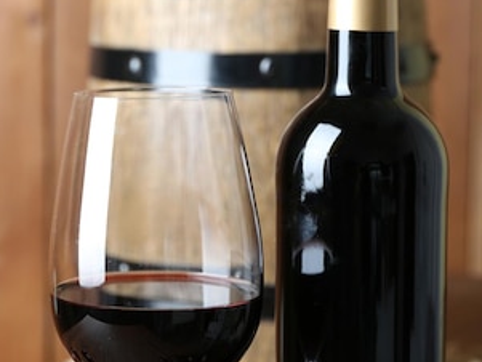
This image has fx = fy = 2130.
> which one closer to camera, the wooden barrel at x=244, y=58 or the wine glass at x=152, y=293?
the wine glass
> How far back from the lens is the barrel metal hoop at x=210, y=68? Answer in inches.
46.3 inches
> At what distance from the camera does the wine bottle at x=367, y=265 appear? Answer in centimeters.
86.6 centimeters
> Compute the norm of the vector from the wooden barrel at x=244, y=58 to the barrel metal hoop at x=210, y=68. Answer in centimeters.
2.0 centimeters
